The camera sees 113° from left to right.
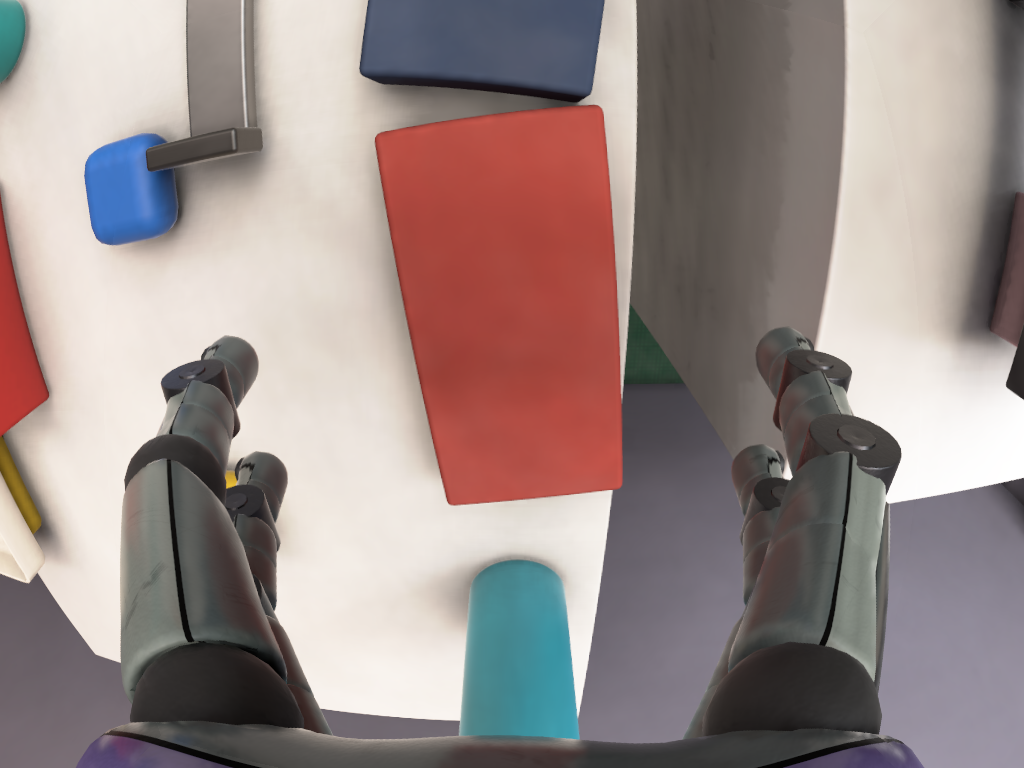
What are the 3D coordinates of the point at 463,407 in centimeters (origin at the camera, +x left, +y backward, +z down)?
(1.9, -20.7, 0.9)

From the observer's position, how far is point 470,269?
18.2cm

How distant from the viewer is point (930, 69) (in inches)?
5.08

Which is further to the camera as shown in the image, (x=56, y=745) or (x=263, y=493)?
(x=56, y=745)

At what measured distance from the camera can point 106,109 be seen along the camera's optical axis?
0.169 metres

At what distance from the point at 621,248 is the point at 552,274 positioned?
4.2 cm

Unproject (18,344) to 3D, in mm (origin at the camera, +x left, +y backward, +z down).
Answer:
(289, -206, -23)

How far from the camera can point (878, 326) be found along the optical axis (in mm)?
178

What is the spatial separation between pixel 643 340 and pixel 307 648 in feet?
2.924

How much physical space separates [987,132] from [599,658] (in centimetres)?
55.5

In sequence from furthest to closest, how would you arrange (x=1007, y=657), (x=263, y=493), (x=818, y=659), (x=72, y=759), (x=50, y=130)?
1. (x=1007, y=657)
2. (x=72, y=759)
3. (x=50, y=130)
4. (x=263, y=493)
5. (x=818, y=659)

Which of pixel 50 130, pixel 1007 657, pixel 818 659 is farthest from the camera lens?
pixel 1007 657

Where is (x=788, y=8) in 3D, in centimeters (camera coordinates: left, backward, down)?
(-11.9, -16.0, -16.1)

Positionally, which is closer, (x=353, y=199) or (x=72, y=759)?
(x=353, y=199)

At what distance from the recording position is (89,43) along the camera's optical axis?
153 millimetres

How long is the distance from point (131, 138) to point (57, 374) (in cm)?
16.6

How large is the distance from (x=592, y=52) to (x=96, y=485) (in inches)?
14.69

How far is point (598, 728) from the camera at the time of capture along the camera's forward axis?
1.390 feet

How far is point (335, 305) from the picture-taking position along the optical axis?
8.52 inches

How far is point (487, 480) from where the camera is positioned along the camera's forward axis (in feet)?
0.731

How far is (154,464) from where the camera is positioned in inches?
2.65

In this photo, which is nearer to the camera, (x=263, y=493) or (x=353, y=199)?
(x=263, y=493)

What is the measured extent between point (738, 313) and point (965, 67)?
6.83 inches
